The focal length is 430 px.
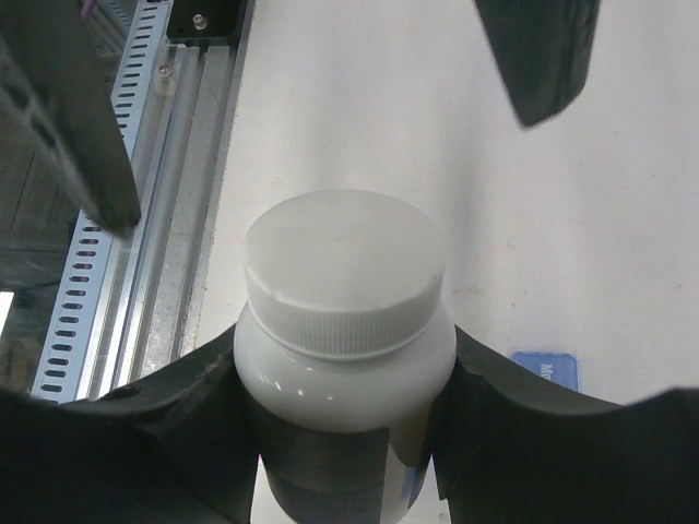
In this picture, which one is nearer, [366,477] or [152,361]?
[366,477]

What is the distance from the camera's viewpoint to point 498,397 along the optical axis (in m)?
0.067

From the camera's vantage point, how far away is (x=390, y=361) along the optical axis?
78 mm

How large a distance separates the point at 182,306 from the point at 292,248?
0.277 m

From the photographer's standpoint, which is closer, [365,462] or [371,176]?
[365,462]

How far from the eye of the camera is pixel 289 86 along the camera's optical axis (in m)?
0.367

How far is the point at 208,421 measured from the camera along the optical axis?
84mm

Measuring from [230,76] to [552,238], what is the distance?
30.3cm

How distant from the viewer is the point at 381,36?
0.368 metres

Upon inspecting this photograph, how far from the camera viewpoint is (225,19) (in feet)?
1.277

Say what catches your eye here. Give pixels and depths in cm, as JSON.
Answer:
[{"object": "slotted metal rail", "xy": [109, 272], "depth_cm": 34.3}, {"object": "white pill bottle", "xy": [344, 345], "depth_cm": 7.2}]

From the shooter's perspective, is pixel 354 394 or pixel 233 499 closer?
pixel 354 394

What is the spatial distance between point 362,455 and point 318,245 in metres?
0.045

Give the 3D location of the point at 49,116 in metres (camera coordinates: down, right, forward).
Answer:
(-0.022, -0.045, 0.063)

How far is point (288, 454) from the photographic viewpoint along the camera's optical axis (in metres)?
0.093

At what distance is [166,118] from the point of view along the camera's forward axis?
14.87 inches

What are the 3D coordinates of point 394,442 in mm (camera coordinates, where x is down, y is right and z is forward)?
(37, 9, 88)

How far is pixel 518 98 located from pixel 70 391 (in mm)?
362
